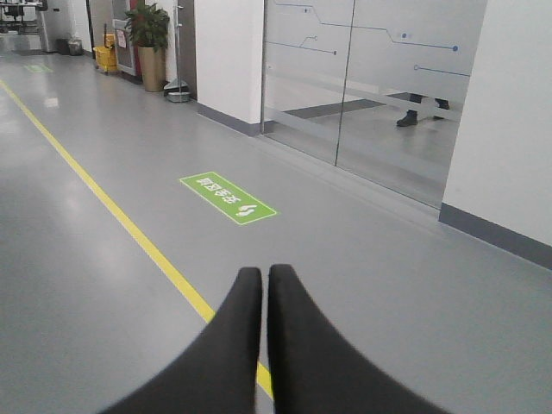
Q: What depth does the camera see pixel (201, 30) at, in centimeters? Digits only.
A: 392.9
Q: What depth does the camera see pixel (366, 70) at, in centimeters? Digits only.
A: 268.6
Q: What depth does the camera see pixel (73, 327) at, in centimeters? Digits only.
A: 148.8
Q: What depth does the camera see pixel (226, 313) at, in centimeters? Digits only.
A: 9.1
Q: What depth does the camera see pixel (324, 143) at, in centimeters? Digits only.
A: 313.6
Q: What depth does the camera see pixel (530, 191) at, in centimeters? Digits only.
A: 191.2
